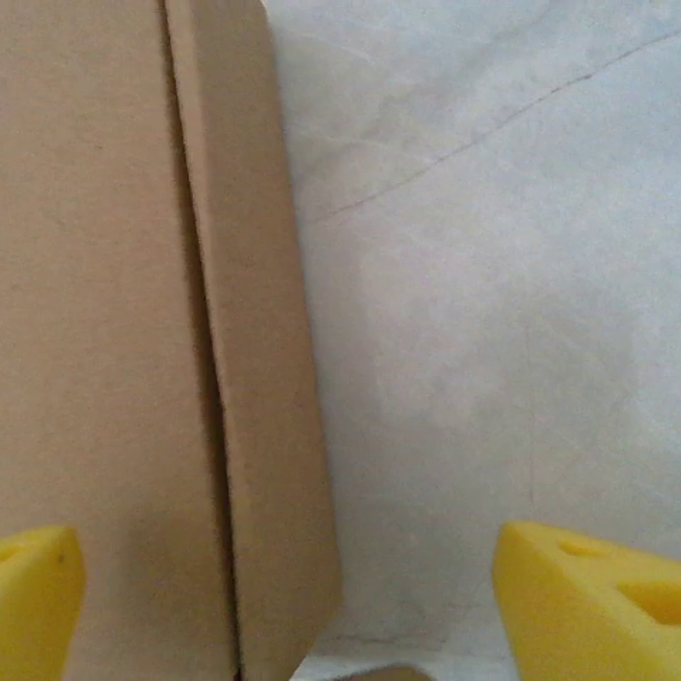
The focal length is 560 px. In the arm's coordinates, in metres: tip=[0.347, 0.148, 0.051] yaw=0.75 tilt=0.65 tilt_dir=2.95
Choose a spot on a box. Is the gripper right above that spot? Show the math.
Box: pixel (71, 334)
Spot straight below the gripper: (354, 502)
Gap right in the picture ≈ -0.042 m
Gap up in the picture ≈ 0.038 m
Picture right, in the arm's axes = (cos(yaw), sin(yaw)) = (cos(0.75), sin(0.75)) = (0.732, 0.682)
Picture up, in the arm's axes = (-sin(yaw), cos(yaw)) = (-0.682, 0.732)
Move = gap right × picture right + gap up × picture up = -0.042 × (0.732, 0.682) + 0.038 × (-0.682, 0.732) = (-0.057, -0.001) m
New position = tip + move = (0.347, 0.148) + (-0.057, -0.001) = (0.290, 0.147) m
Distance to move = √((-0.057)² + (-0.001)²) = 0.057 m
Lined up (within 0.02 m)? 0.057 ≥ 0.02, so no
